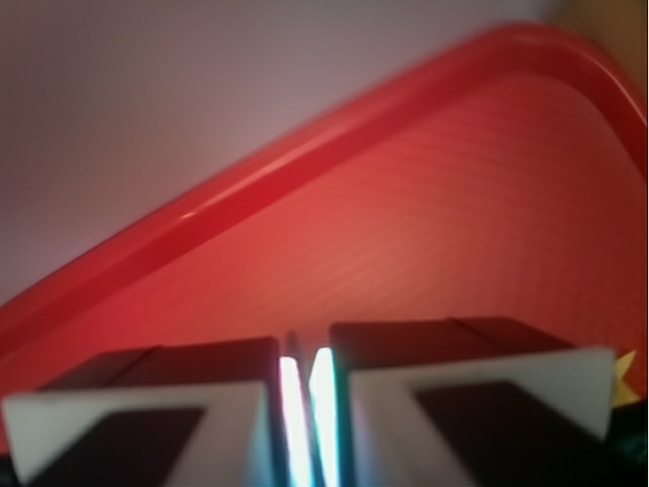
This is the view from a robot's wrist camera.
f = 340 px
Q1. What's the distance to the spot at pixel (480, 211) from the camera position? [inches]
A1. about 5.7 in

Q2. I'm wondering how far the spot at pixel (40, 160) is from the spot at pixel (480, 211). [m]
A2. about 0.213 m

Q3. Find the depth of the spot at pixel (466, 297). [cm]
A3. about 14.0 cm

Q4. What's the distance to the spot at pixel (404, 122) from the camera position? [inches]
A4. about 5.9 in

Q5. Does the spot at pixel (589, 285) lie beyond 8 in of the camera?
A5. no

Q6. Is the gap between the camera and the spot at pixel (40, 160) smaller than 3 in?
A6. no

